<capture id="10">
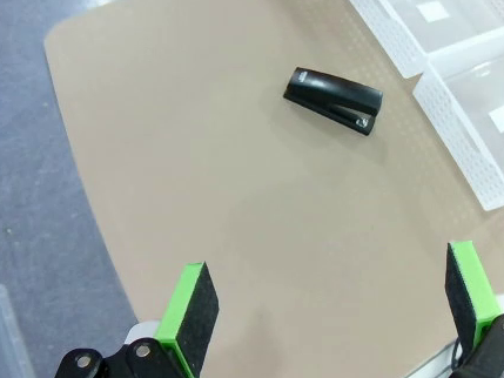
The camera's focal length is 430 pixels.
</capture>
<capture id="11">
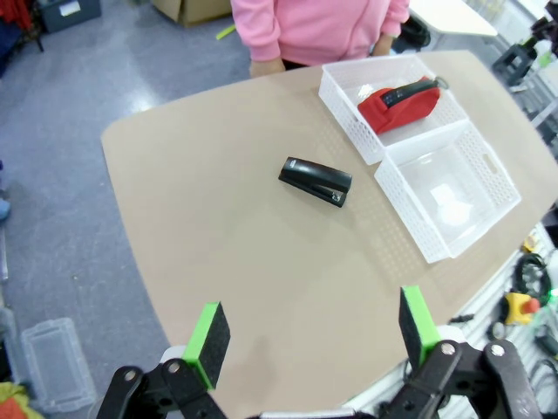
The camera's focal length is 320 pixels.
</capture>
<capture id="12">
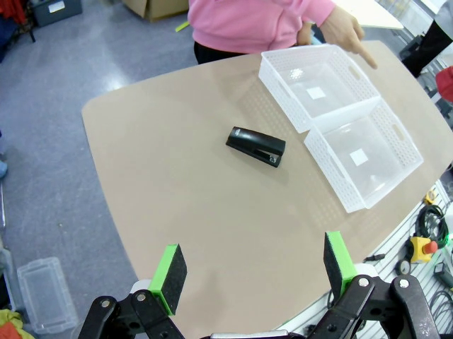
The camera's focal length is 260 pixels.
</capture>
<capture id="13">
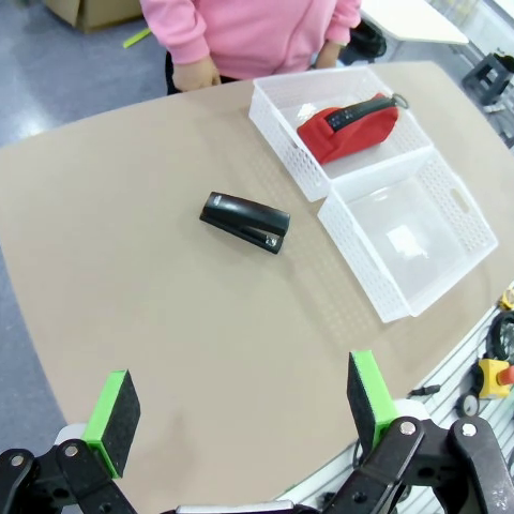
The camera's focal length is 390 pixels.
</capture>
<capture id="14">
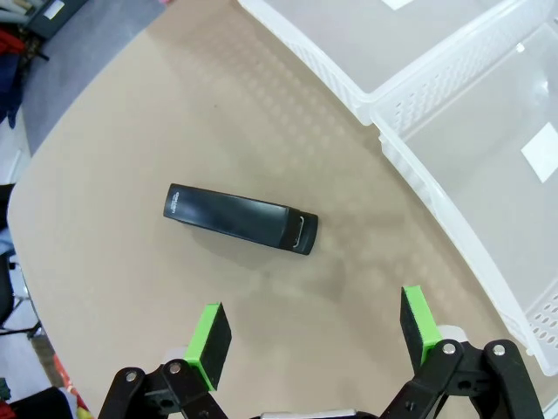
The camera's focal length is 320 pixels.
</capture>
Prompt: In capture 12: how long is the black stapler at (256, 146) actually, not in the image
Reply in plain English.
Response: 11.2 cm end to end.

